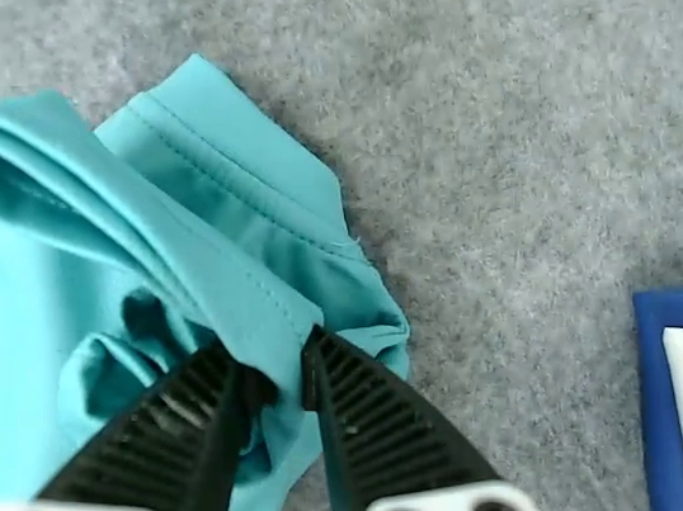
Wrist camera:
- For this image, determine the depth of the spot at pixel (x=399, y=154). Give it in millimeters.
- It's 190 mm away.
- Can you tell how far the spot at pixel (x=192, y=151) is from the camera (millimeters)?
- Maybe 166 mm.
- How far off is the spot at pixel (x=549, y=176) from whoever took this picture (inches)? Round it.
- Maybe 8 in.
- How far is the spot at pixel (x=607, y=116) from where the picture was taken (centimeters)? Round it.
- Its depth is about 20 cm.
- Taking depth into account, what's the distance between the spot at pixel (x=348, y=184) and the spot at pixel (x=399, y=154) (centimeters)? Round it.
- Around 2 cm.
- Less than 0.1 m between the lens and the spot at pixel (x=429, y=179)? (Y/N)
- N
